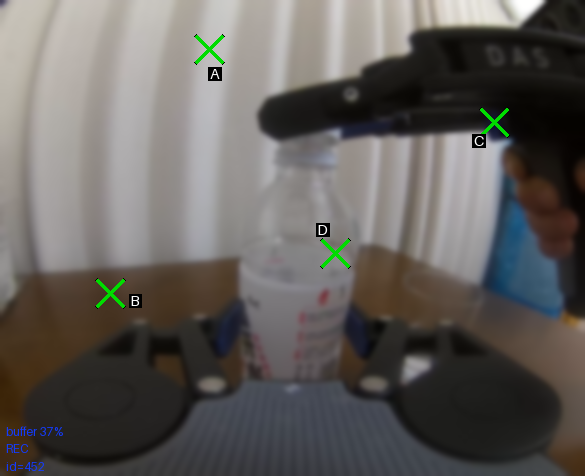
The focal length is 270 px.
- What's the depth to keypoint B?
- 299 millimeters
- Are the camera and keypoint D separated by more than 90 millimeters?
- Yes
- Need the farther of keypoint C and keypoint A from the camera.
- Keypoint A
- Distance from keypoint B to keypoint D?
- 323 millimeters
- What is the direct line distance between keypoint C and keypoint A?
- 477 millimeters
